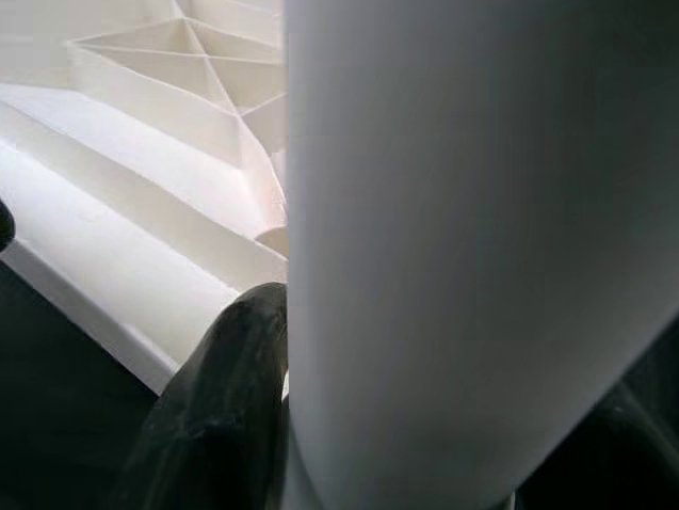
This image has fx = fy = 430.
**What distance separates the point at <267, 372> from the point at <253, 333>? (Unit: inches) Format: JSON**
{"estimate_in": 0.3}

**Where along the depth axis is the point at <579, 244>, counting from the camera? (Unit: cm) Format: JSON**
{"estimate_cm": 5.1}

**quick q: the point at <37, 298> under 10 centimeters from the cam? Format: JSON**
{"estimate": false}

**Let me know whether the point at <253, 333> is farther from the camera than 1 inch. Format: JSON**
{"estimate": true}

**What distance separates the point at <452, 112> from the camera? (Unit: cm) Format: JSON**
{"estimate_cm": 4.6}

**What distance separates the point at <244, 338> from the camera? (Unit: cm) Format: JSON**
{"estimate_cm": 6.7}

